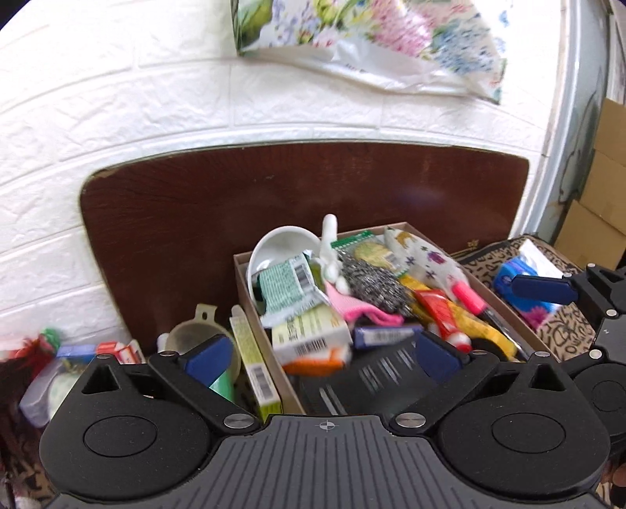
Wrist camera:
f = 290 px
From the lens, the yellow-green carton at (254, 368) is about 263 mm away.
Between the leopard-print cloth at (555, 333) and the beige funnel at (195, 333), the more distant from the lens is the leopard-print cloth.
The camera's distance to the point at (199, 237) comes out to 291 mm.
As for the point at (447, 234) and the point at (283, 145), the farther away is the point at (447, 234).
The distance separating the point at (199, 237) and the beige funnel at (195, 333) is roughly 101 mm.
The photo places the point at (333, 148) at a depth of 311 mm.
